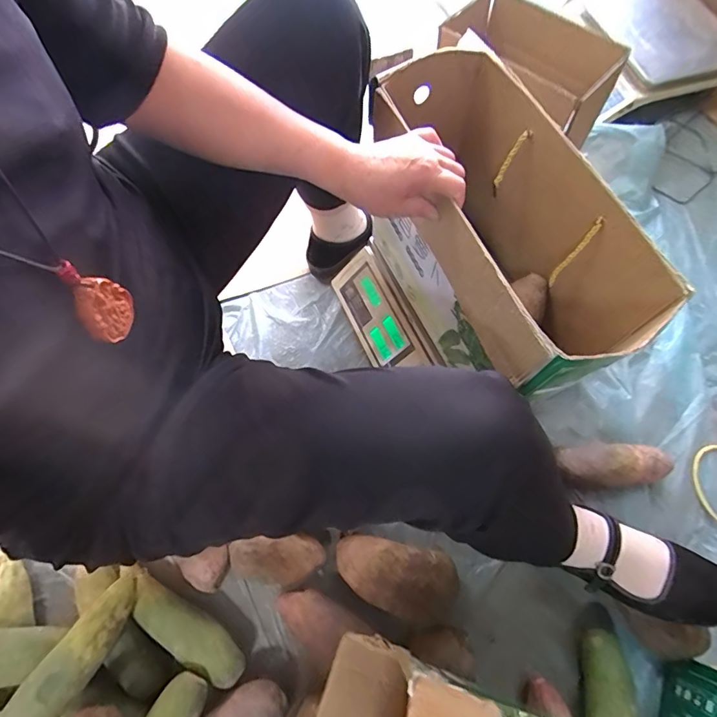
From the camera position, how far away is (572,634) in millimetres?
588

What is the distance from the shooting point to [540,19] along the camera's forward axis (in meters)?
0.761

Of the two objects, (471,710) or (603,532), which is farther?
(603,532)

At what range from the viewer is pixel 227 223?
0.553 metres

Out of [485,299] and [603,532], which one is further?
[603,532]

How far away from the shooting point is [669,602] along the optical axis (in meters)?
0.499

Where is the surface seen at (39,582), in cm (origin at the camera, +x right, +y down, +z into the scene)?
(-45.2, 31.8, 61.2)

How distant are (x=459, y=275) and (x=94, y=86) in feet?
1.129

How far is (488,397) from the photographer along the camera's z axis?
0.947 ft

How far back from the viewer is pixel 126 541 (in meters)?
0.332

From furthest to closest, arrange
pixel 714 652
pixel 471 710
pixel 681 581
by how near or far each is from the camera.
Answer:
pixel 714 652 > pixel 681 581 > pixel 471 710

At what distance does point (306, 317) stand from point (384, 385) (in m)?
0.497

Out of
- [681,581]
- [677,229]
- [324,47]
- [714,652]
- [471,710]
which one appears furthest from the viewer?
[677,229]

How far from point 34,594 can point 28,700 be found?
6.41 inches

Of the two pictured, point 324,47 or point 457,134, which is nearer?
point 324,47

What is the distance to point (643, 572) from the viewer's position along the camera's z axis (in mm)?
513

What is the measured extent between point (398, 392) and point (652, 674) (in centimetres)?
59.8

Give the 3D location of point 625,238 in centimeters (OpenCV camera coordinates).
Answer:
(25.2, -11.4, 40.7)

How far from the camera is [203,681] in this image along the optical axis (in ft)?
1.713

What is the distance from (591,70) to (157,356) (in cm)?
81.9

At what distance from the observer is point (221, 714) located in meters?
0.511

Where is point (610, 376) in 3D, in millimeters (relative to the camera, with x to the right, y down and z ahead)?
(418, 29, 716)
